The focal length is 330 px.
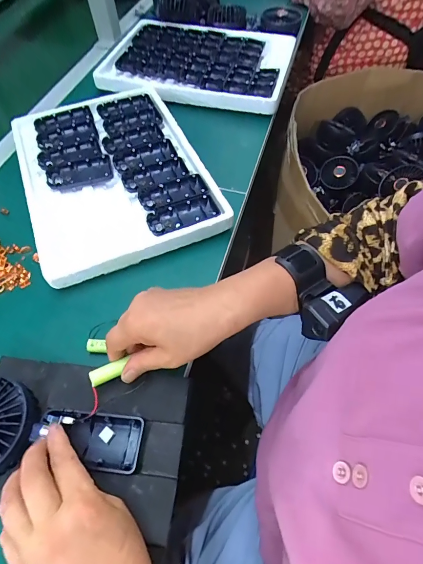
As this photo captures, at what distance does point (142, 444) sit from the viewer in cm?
30.6

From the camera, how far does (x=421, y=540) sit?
0.156 metres

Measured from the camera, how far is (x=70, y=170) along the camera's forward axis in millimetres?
492

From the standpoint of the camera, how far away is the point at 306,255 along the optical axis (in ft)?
1.025

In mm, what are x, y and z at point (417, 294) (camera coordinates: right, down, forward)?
(136, 9, 219)

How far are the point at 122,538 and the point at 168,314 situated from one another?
0.160m

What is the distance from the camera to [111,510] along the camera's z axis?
0.237m

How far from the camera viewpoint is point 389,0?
698 mm

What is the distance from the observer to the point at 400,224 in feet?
0.985

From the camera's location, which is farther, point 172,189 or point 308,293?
point 172,189

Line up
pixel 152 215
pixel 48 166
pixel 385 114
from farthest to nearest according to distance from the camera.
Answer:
pixel 385 114
pixel 48 166
pixel 152 215

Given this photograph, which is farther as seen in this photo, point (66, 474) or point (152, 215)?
point (152, 215)

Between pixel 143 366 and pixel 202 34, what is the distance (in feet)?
2.194

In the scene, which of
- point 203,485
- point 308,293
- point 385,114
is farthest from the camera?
point 203,485

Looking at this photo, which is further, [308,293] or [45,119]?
[45,119]

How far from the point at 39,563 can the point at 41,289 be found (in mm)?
283

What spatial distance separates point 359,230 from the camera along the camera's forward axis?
322 millimetres

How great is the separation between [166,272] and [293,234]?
0.341m

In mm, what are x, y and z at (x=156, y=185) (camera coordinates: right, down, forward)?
(-78, -135, 466)

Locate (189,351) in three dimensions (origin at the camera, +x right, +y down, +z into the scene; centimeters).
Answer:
(-1.9, 5.9, 28.4)

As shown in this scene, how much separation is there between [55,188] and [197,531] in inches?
20.61

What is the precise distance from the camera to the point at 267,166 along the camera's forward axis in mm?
811

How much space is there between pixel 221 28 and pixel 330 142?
0.337 metres
